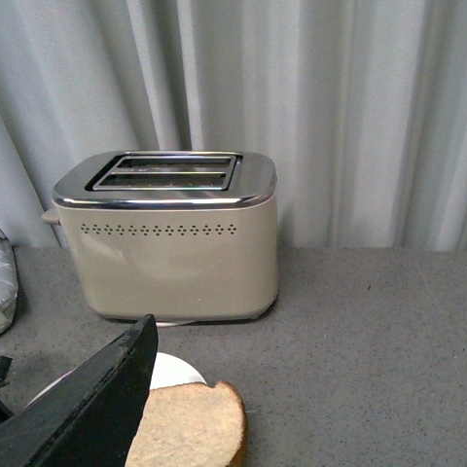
Query: Taking the bread @ x=193, y=425 as zero, is the gripper's sideways error toward the camera's right or left?
Result: Right.
Query: If the image gets a direction arrow showing which way the gripper must move to reach the toaster @ x=169, y=229, does it point left or right?
Result: Left.
Query: Would moving the gripper right in the camera's view bring it closer to the toaster @ x=169, y=229?
Result: No.
